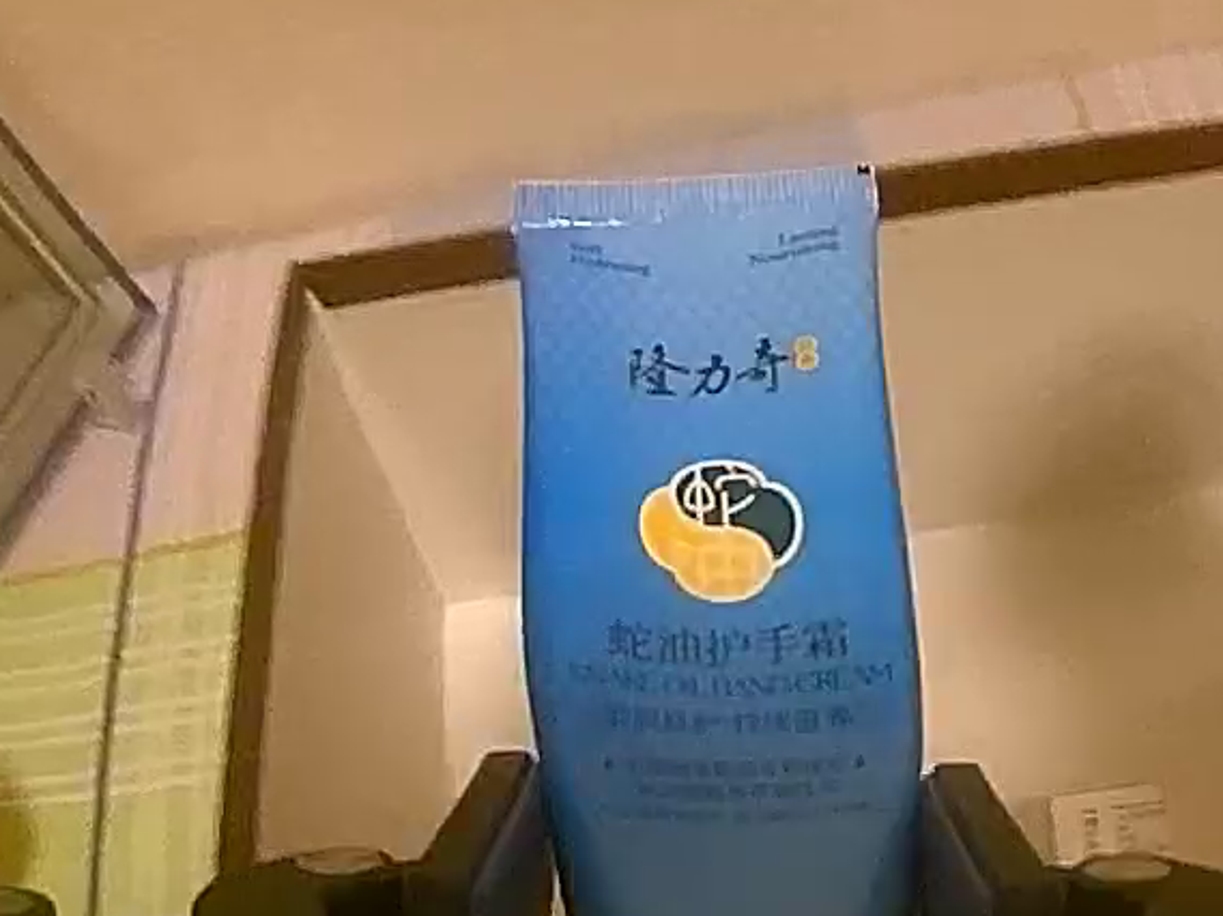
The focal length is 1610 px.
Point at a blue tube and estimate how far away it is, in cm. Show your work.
Pixel: (714, 562)
Endpoints: (527, 669), (913, 647)
Apparent span = √((913 − 527)² + (669 − 647)²) = 387 px
Actual span ≈ 3.7 cm
Distance from the camera = focal length × actual span / apparent span = 1610 × 3.7 / 387 = 15.4 cm
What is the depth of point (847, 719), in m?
0.147
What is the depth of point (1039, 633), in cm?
36.4
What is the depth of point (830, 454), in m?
0.161
